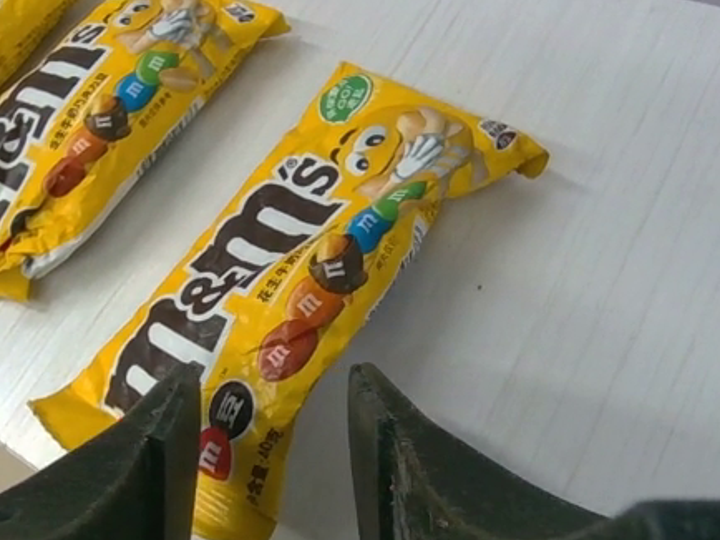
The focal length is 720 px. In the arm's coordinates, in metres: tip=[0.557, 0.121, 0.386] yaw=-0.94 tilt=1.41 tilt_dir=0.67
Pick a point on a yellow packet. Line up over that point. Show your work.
Yellow packet: pixel (80, 127)
Where the gripper would land: (275, 376)
Error right in the image ≈ -0.053 m
Error up in the image ≈ 0.076 m
Image right, in the arm's axes = (cos(yaw), sin(yaw)) = (cos(-0.94), sin(-0.94)) = (0.590, -0.808)
Image up, in the arm's axes = (-sin(yaw), cos(yaw)) = (0.808, 0.590)
Move = error right × image right + error up × image up = -0.053 × (0.590, -0.808) + 0.076 × (0.808, 0.590) = (0.030, 0.088) m
Goal = tip + move = (0.557, 0.121) + (0.030, 0.088) = (0.587, 0.209) m
Length of the move = √(0.030² + 0.088²) = 0.093 m
Lined up before the move (within 0.02 m)? 0.093 ≥ 0.02, so no
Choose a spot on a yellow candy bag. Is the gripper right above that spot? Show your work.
Yellow candy bag: pixel (256, 313)
Where the gripper would land: (275, 376)
Error right in the image ≈ -0.004 m
Error up in the image ≈ 0.015 m
Image right, in the arm's axes = (cos(yaw), sin(yaw)) = (cos(-0.94), sin(-0.94)) = (0.590, -0.808)
Image up, in the arm's axes = (-sin(yaw), cos(yaw)) = (0.808, 0.590)
Move = error right × image right + error up × image up = -0.004 × (0.590, -0.808) + 0.015 × (0.808, 0.590) = (0.010, 0.012) m
Goal = tip + move = (0.557, 0.121) + (0.010, 0.012) = (0.567, 0.133) m
Length of the move = √(0.010² + 0.012²) = 0.016 m
Lined up (within 0.02 m)? 0.016 < 0.02, so yes
